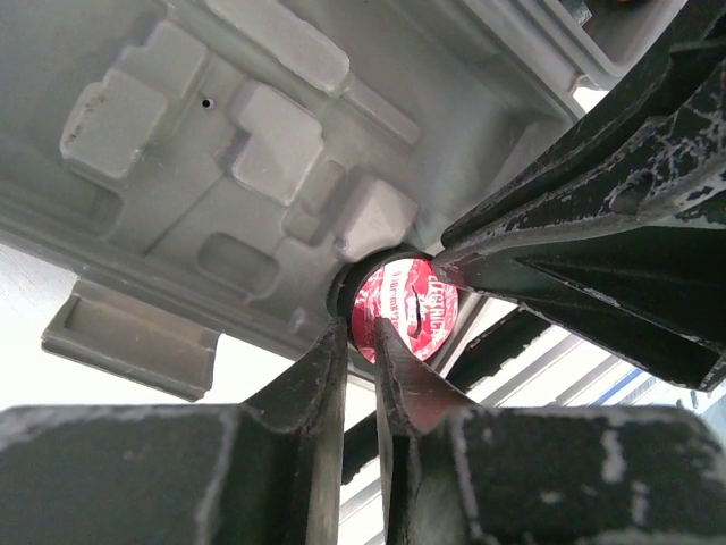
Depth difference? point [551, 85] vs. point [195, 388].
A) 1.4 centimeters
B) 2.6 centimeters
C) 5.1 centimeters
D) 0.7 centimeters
B
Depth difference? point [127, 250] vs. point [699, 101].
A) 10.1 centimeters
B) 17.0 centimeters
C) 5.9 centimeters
C
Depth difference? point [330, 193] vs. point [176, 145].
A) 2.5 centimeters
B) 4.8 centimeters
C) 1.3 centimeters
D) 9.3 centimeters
A
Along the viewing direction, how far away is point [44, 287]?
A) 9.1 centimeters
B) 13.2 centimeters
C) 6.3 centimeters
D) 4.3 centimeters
B
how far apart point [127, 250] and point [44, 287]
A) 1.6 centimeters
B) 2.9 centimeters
B
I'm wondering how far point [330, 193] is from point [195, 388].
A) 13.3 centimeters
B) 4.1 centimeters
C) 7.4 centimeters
C
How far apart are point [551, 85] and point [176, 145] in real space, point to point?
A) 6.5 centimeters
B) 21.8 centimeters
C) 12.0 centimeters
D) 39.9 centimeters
C
